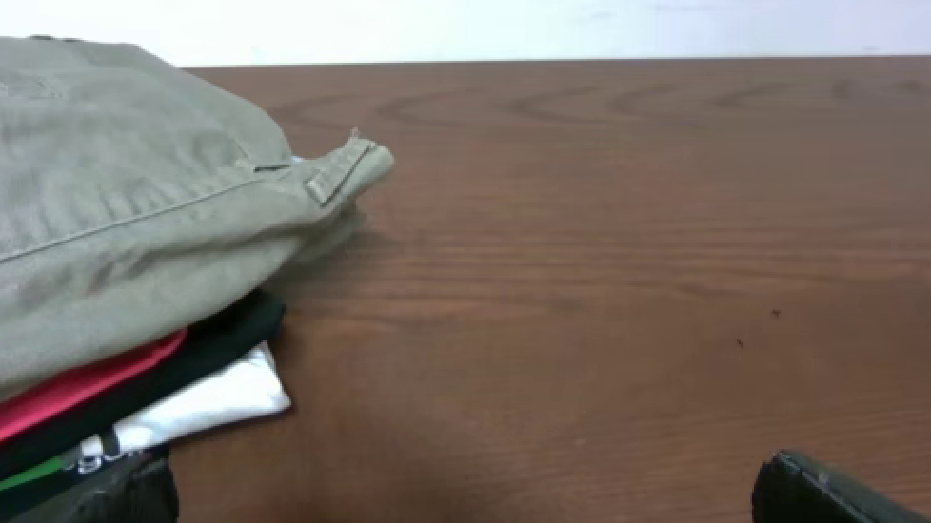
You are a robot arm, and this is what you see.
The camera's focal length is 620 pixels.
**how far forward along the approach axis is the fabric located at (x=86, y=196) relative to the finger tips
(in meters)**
about 0.107 meters

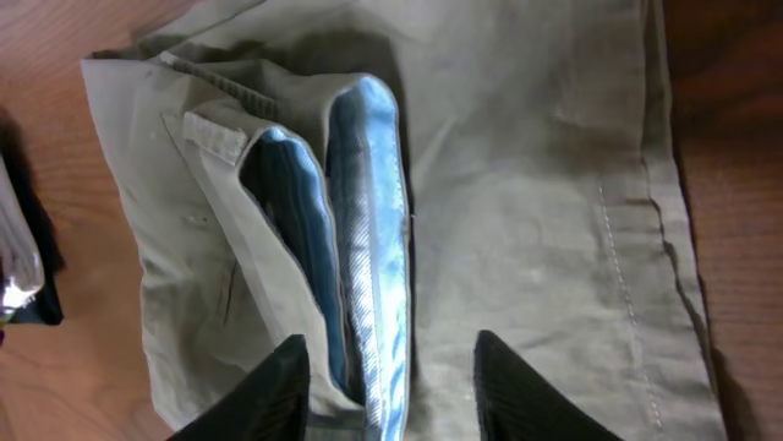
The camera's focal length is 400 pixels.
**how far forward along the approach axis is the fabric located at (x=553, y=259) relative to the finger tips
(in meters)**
about 0.065 meters

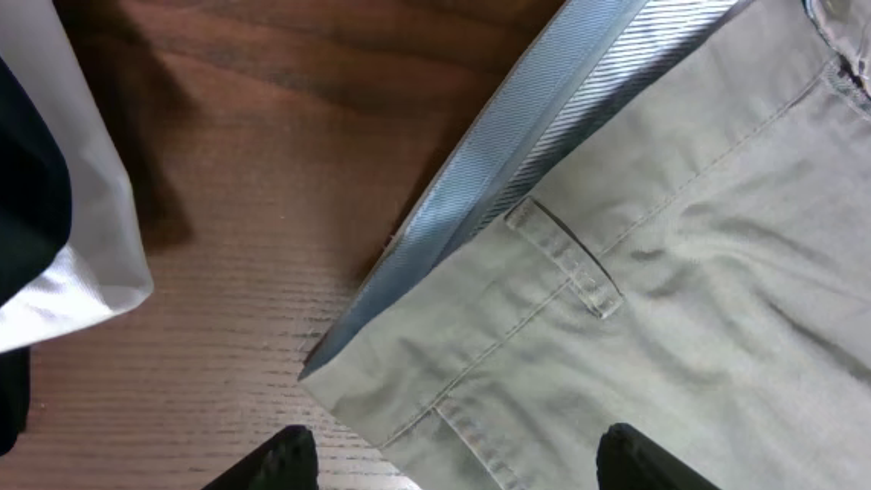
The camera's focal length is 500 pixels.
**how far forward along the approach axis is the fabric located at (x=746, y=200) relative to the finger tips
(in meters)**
about 0.098 meters

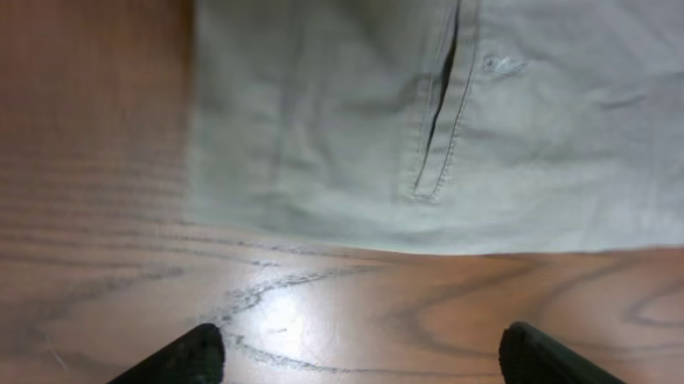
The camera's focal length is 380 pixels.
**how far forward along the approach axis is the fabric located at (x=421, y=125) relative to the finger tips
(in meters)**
about 0.133 meters

